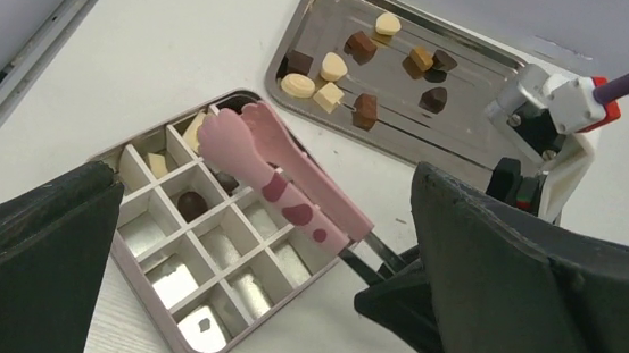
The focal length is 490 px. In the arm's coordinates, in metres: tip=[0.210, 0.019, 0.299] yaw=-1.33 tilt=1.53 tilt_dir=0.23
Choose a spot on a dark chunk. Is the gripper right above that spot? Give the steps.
Dark chunk: pixel (190, 203)
Spot straight below the gripper: (167, 349)
Offset right in the image: about 0.002 m
Offset up in the image: about 0.111 m
Image right, in the arm's axes = (cos(yaw), sin(yaw)) = (cos(-1.33), sin(-1.33)) = (0.238, -0.971)
Image up, in the arm's axes = (-sin(yaw), cos(yaw)) = (0.971, 0.238)
Move = offset right * image right + offset up * image up = 0.002 * (0.238, -0.971) + 0.111 * (0.971, 0.238) = (0.108, 0.024) m
New position = tip + move = (0.210, 0.019) + (0.108, 0.024) = (0.318, 0.043) m
Length of the move = sqrt(0.108^2 + 0.024^2) = 0.111 m
Lined up (within 0.02 m)? 0.111 >= 0.02, so no
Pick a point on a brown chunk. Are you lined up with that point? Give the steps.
Brown chunk: pixel (365, 104)
Spot straight below the gripper: (167, 349)
Offset right in the image: about 0.187 m
Offset up in the image: about 0.272 m
Image right, in the arm's axes = (cos(yaw), sin(yaw)) = (cos(-1.33), sin(-1.33)) = (0.238, -0.971)
Image up, in the arm's axes = (-sin(yaw), cos(yaw)) = (0.971, 0.238)
Move = offset right * image right + offset up * image up = 0.187 * (0.238, -0.971) + 0.272 * (0.971, 0.238) = (0.309, -0.117) m
New position = tip + move = (0.210, 0.019) + (0.309, -0.117) = (0.519, -0.098) m
Length of the move = sqrt(0.309^2 + (-0.117)^2) = 0.330 m
Lined up (within 0.02 m)? 0.330 >= 0.02, so no
